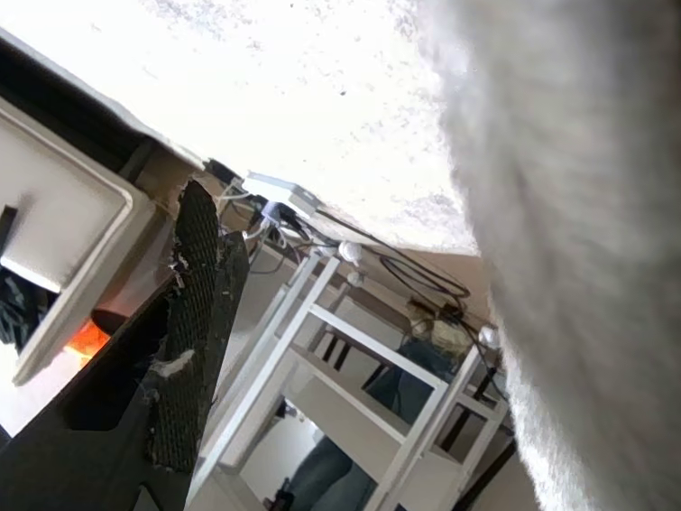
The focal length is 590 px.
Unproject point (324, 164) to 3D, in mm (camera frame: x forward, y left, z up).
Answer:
(708, 19, 106)

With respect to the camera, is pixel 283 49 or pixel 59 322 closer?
pixel 283 49

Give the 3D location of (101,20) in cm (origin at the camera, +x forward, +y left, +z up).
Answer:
(70.1, 26.2, 25.9)

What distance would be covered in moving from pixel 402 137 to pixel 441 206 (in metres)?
0.128

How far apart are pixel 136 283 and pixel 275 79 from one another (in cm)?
195.7

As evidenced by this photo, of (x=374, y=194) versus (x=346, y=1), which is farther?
(x=374, y=194)

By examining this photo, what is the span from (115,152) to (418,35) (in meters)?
1.504

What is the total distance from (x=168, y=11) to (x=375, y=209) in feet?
1.097

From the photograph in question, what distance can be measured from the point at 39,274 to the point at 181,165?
17.78 inches

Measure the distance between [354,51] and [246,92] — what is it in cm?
27.6

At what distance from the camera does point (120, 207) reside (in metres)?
1.589

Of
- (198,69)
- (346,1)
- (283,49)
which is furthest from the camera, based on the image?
(198,69)

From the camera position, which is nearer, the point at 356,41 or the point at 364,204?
the point at 356,41

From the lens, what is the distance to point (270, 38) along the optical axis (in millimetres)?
431

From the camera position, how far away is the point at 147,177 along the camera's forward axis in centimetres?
170.7

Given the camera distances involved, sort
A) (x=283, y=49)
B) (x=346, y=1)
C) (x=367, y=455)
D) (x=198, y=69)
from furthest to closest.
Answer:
1. (x=367, y=455)
2. (x=198, y=69)
3. (x=283, y=49)
4. (x=346, y=1)

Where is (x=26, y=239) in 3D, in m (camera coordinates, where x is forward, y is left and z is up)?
(1.525, 0.751, 0.036)

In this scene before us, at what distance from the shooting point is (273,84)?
0.533 m

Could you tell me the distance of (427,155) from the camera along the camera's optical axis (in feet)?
1.486

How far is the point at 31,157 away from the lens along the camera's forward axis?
1.506m

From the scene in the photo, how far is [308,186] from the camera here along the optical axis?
2.972 ft

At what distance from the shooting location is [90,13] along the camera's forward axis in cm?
70.4

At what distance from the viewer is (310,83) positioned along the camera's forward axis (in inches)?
18.34
